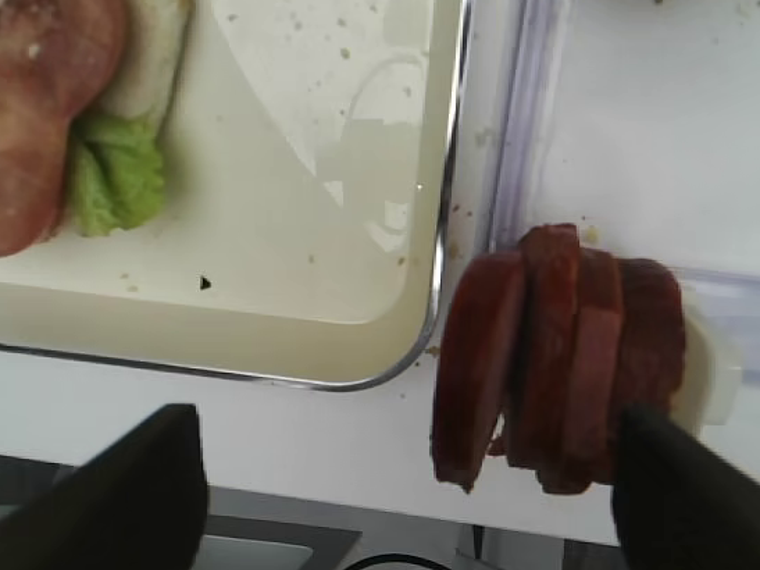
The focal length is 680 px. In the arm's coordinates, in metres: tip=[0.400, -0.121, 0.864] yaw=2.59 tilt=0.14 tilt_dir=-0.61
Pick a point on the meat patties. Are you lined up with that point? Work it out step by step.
Meat patties: pixel (562, 362)
Where the gripper would land: (421, 405)
Offset right in the image ~ 0.029 m
Offset up in the image ~ 0.002 m
Image right, in the arm's axes = (cos(yaw), sin(yaw)) = (cos(2.59), sin(2.59)) = (-0.852, 0.524)
Image up, in the arm's axes = (-sin(yaw), cos(yaw)) = (-0.524, -0.852)
Move = offset right * image right + offset up * image up = 0.029 * (-0.852, 0.524) + 0.002 * (-0.524, -0.852) = (-0.026, 0.013) m
Target = tip + move = (0.400, -0.121) + (-0.026, 0.013) = (0.374, -0.108) m
Distance to move = sqrt((-0.026)**2 + 0.013**2) = 0.029 m
Lined up (within 0.02 m)? 0.029 >= 0.02, so no
